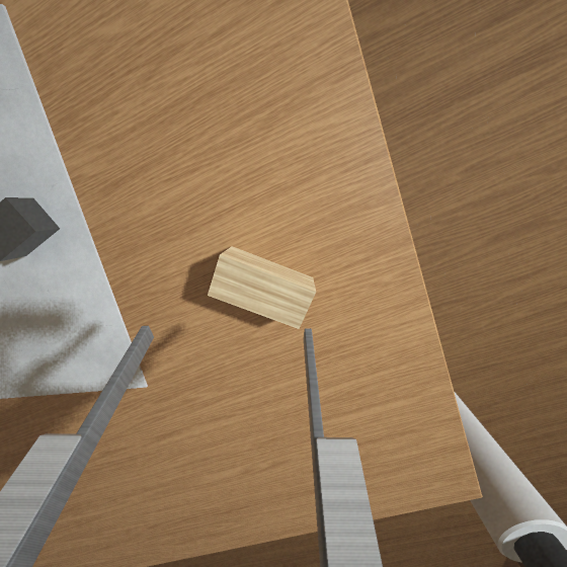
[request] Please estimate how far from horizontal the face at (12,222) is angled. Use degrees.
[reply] 0
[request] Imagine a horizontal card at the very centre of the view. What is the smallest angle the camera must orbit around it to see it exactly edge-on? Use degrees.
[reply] 71
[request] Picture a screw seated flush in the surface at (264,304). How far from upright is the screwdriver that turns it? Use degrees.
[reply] 0
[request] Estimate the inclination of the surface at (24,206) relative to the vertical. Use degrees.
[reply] 0
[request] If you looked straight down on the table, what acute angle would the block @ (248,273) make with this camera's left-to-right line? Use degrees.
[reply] 21
